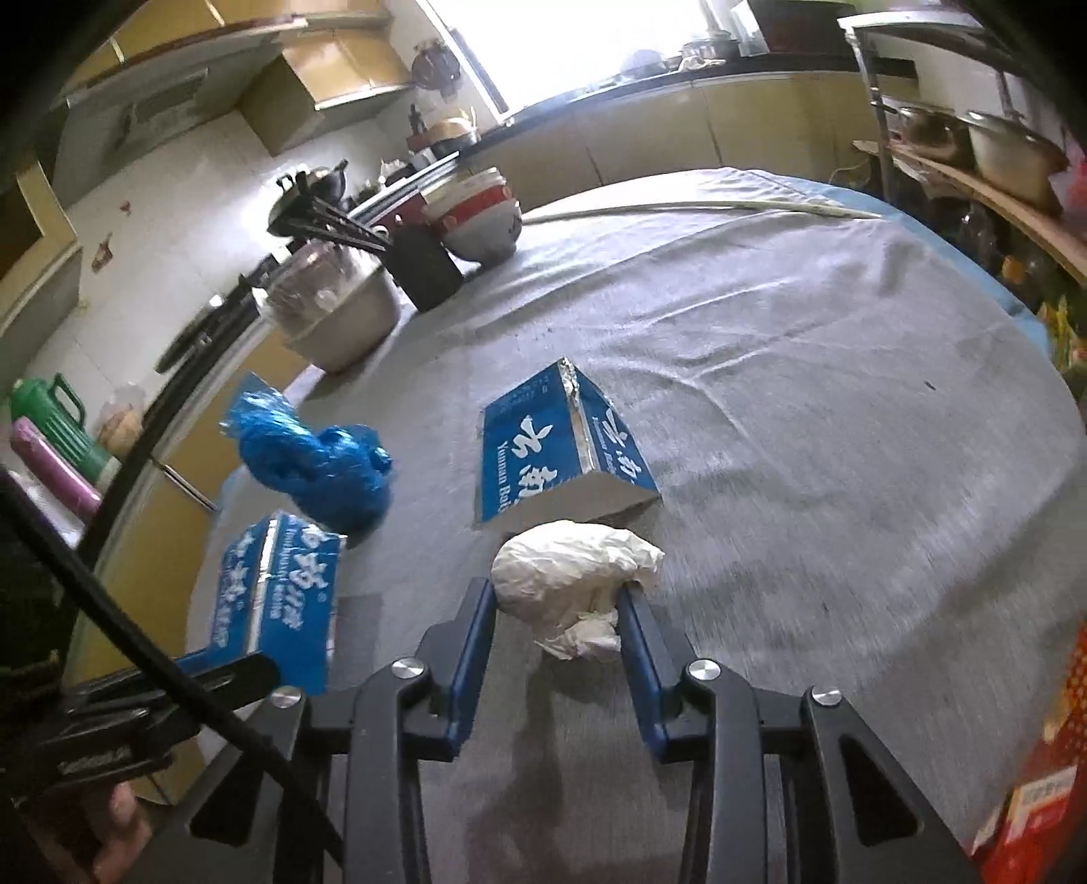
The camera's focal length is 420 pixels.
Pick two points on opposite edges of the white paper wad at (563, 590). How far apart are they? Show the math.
Physical span ≈ 4.2 cm
Endpoints: (537, 644), (596, 523)
Span in pixels = sqrt((596 - 537)^2 + (644 - 523)^2) = 135 px
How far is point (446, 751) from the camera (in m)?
0.061
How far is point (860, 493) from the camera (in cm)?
13.7
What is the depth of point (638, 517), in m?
0.180
